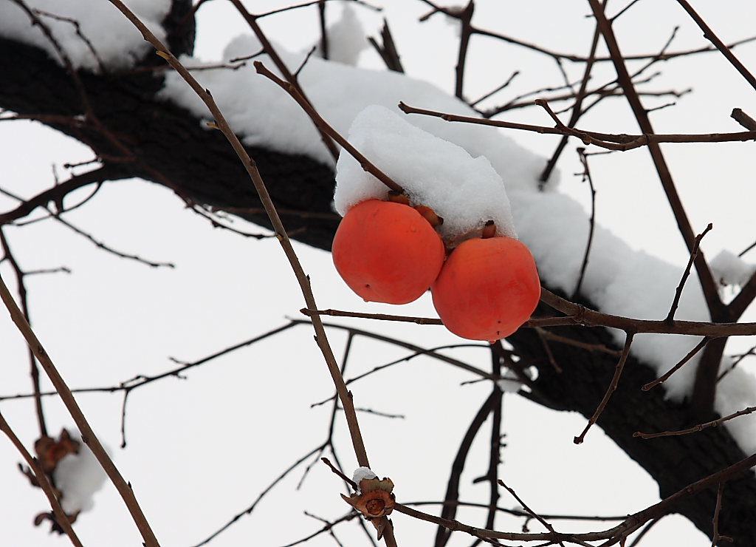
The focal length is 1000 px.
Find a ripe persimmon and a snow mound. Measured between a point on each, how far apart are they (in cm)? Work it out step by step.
Ripe persimmon: pixel (386, 252), depth ≈ 57.7 cm
Snow mound: pixel (422, 174), depth ≈ 62.4 cm
Offset across the image ≈ 5.5 cm
Depth offset = 62.4 − 57.7 = 4.7 cm
Total distance = √(offset across the image² + depth offset²) = √(5.5² + 4.7²) = 7.2 cm
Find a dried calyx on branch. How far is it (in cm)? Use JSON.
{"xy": [372, 495], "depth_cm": 53.9}
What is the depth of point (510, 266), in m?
0.582
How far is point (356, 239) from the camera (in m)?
0.592
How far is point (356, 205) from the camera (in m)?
0.618
